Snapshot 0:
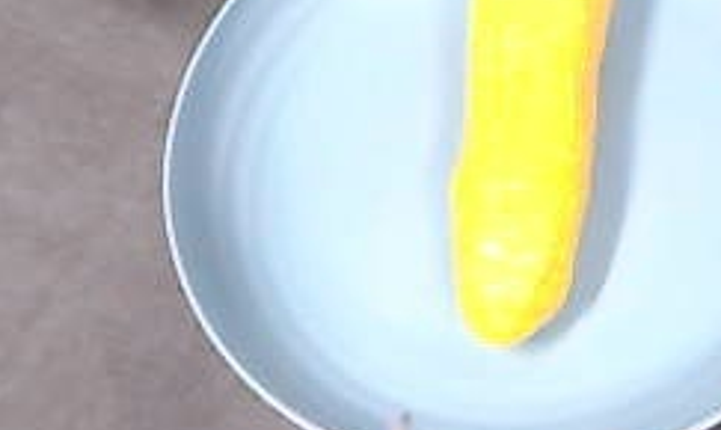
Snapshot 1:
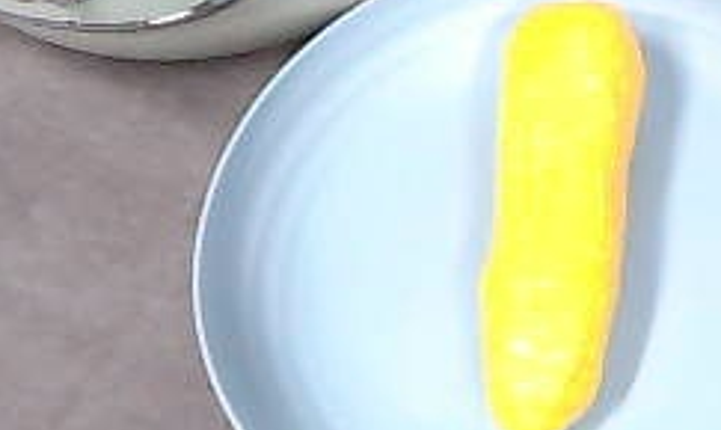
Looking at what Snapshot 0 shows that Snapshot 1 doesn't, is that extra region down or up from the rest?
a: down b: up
a
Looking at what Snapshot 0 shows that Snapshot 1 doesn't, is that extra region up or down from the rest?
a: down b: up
a
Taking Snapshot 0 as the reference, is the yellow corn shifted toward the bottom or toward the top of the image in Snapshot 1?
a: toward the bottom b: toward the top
a
